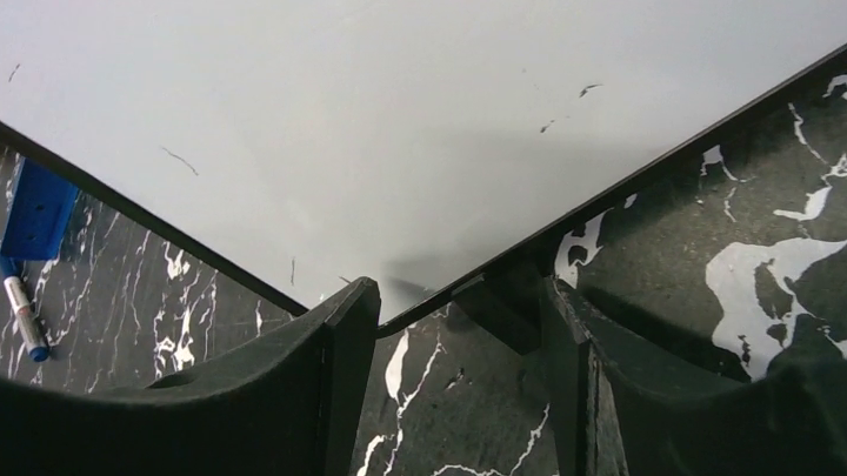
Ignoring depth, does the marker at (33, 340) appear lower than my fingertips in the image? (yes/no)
Yes.
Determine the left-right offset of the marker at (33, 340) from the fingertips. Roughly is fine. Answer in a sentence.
In the left-right direction, the marker at (33, 340) is displaced from the claw by 33 centimeters left.
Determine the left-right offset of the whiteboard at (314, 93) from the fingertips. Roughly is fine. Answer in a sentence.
In the left-right direction, the whiteboard at (314, 93) is displaced from the claw by 3 centimeters left.
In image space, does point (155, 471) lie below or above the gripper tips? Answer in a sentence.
Point (155, 471) appears below the gripper tips in the image.
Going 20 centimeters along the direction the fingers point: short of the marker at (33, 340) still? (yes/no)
No.
